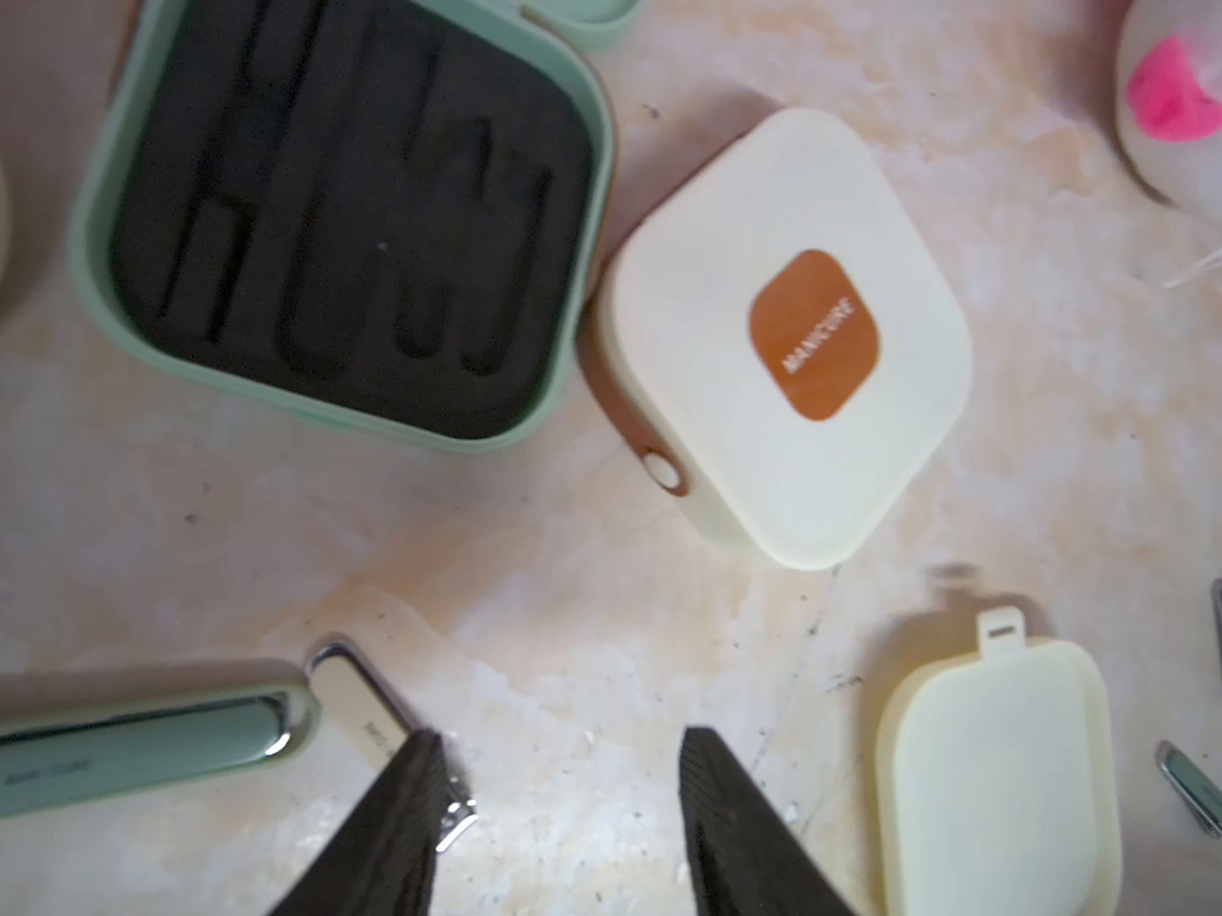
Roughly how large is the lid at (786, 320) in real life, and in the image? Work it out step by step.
Actual span ≈ 10.1 cm
Opposite edges: (683, 188), (909, 479)
Span in the image = √((909 - 683)² + (479 - 188)²) = 368 px
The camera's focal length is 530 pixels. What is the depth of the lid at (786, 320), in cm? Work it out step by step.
Depth = focal length × actual span / span in the image = 530 × 10.1 / 368 = 14.5 cm
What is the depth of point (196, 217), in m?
0.117
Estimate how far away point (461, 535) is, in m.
0.142
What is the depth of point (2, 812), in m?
0.102
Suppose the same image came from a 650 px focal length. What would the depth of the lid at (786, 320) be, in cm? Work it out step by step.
Depth = focal length × actual span / span in the image = 650 × 10.1 / 368 = 17.8 cm
